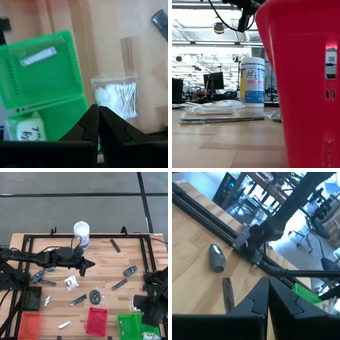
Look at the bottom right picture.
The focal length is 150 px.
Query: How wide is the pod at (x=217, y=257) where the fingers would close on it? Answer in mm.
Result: About 48 millimetres, judging by the image.
